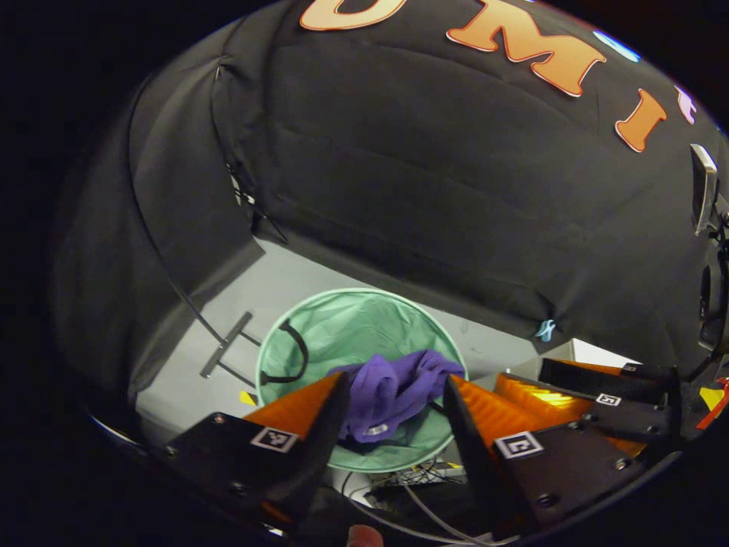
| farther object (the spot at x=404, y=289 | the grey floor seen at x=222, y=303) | The spot at x=404, y=289. |
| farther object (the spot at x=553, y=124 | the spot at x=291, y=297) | The spot at x=291, y=297. |
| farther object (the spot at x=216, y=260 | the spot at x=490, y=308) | The spot at x=490, y=308. |
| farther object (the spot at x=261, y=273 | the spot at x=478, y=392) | The spot at x=261, y=273. |
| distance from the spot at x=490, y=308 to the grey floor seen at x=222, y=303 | 1019 millimeters. |
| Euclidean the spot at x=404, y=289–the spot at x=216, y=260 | 692 millimeters. |
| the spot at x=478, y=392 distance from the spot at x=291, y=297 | 712 millimeters. |
